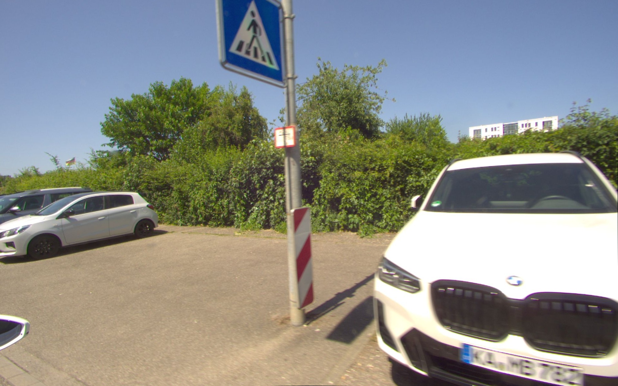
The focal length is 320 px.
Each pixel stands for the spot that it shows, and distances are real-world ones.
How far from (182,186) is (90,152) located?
8.98 metres

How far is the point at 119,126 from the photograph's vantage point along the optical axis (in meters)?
22.0

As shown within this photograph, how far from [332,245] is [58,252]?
7175 mm

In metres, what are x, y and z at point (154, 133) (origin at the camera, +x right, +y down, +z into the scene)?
(-11.15, -4.56, 22.79)

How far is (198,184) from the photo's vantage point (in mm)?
11331

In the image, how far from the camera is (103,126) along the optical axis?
2475 cm

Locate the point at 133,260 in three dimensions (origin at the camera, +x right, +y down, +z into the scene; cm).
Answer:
(-377, 126, 676)

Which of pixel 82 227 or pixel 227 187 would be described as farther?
pixel 227 187

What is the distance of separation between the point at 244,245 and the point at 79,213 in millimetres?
4565

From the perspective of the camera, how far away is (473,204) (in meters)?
4.07

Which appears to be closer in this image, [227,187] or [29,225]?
[29,225]

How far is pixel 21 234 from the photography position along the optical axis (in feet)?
24.1

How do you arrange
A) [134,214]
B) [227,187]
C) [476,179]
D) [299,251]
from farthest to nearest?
[227,187] → [134,214] → [299,251] → [476,179]

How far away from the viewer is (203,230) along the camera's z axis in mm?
10099

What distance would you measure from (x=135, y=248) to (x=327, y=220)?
4.95m

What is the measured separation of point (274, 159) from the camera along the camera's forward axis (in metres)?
9.59

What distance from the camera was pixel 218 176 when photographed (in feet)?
35.1

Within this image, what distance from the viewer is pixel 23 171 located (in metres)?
22.3

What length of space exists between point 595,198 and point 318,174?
654 cm

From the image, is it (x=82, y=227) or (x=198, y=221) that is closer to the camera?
(x=82, y=227)

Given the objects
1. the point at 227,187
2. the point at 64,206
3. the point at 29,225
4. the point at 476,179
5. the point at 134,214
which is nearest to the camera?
the point at 476,179

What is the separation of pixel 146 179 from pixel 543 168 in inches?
522

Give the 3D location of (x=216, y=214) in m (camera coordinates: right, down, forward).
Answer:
(-3.12, 0.49, 10.61)
